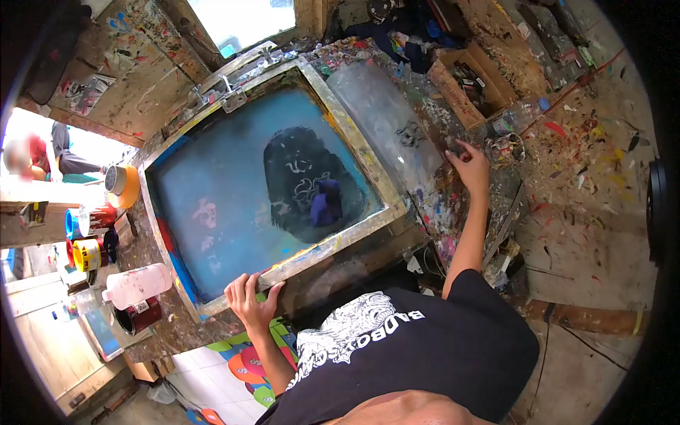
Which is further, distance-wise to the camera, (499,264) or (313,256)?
(499,264)

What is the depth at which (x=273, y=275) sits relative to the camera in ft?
1.35

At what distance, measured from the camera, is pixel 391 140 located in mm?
496

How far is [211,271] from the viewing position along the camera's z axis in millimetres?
438

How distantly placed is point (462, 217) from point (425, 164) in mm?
171

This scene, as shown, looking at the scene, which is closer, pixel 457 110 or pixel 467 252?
pixel 467 252

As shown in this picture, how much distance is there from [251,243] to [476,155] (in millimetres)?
536

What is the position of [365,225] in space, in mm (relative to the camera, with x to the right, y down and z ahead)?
(65, 28, 416)

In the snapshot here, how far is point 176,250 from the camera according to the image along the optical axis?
0.43 m

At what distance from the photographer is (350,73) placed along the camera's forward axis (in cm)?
49.2

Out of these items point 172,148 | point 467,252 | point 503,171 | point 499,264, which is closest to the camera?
point 467,252

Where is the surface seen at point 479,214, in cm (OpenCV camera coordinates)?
(30.7, 0.8, 38.0)

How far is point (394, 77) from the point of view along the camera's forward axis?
0.49 m

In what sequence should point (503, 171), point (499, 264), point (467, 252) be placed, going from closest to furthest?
1. point (467, 252)
2. point (503, 171)
3. point (499, 264)

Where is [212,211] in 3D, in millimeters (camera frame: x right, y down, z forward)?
(-278, 0, 452)

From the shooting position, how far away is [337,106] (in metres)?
0.43

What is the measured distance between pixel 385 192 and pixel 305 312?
364 mm

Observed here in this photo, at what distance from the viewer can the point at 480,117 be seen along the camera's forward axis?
407mm

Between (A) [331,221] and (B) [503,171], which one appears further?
(B) [503,171]

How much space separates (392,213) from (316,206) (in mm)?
151

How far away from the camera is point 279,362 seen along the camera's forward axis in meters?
0.38

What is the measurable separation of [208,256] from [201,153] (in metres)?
0.25

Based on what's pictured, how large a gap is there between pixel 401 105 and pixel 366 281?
17.71 inches
